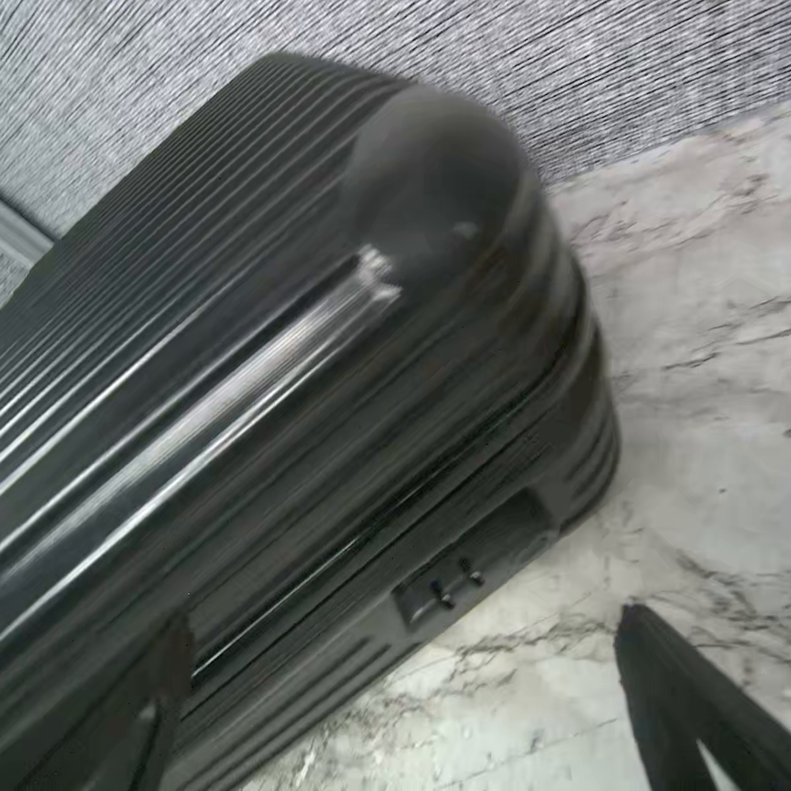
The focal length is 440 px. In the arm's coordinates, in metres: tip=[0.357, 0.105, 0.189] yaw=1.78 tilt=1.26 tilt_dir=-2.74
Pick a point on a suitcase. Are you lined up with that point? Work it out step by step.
Suitcase: pixel (271, 424)
Spot straight below the gripper: (594, 738)
Error right in the picture ≈ -0.033 m
Error up in the picture ≈ 0.051 m
Picture right, in the arm's axes = (cos(yaw), sin(yaw)) = (cos(1.78), sin(1.78)) = (-0.208, 0.978)
Picture up, in the arm's axes = (-sin(yaw), cos(yaw)) = (-0.978, -0.208)
Move = error right · picture right + error up · picture up = -0.033 · (-0.208, 0.978) + 0.051 · (-0.978, -0.208) = (-0.043, -0.043) m
New position = tip + move = (0.357, 0.105) + (-0.043, -0.043) = (0.314, 0.062) m
Length of the move = √((-0.043)² + (-0.043)²) = 0.061 m
Lined up (within 0.02 m)? 0.061 ≥ 0.02, so no
